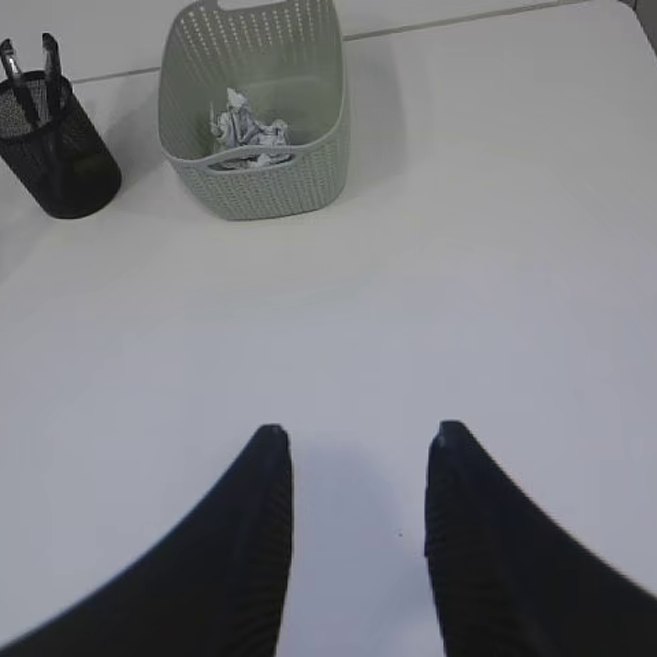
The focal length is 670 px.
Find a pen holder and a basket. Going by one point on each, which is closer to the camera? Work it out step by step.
Pen holder: pixel (55, 153), depth ≈ 55.8 cm
Basket: pixel (278, 54), depth ≈ 66.1 cm
Comparison: 55.8 < 66.1
Closer: pen holder
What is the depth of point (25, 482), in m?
0.491
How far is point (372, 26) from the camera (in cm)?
70.5
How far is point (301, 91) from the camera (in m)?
0.668
